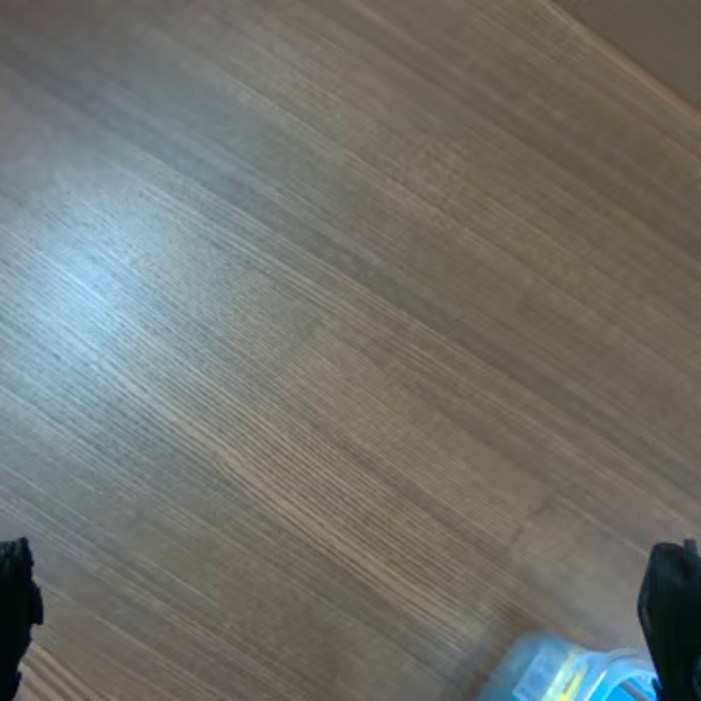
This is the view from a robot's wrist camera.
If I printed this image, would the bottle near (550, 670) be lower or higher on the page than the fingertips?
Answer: The bottle near (550, 670) is lower in the image.
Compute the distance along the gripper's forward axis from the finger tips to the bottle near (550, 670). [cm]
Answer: The forward offset of the bottle near (550, 670) from the gripper's fingertips along the gripper's axis is 16.3 cm.
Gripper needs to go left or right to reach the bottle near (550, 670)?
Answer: The side of the gripper that the bottle near (550, 670) is on is the right.
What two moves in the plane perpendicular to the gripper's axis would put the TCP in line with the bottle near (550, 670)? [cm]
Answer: To center the bottle near (550, 670) on the tool axis, the gripper moves 11.4 cm right and 23.8 cm down.
